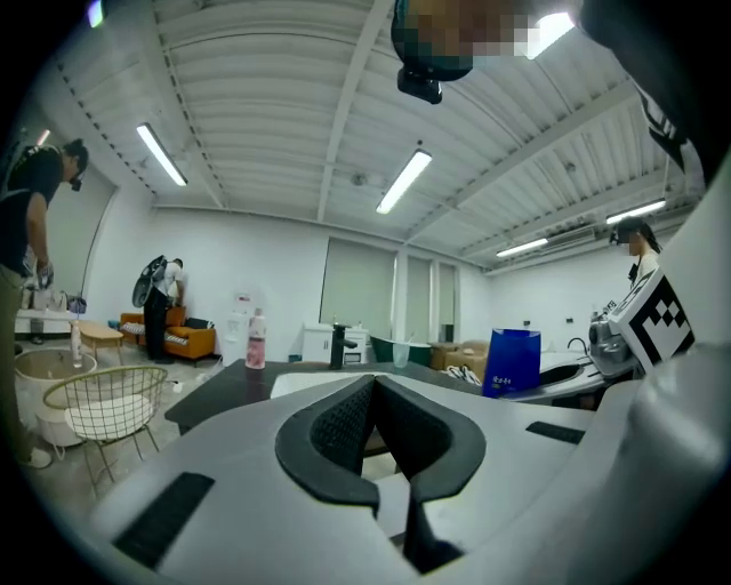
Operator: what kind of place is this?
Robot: it's a bright indoor room with white walls, a white ridged ceiling and long strip lights.
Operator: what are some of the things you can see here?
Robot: a bottle, a black faucet, a blue bag-like item, a wire chair, an orange sofa, people
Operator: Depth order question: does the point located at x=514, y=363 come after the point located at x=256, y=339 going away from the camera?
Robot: no
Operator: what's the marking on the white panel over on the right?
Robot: it has a black and white blocky square pattern, like a fiducial marker.
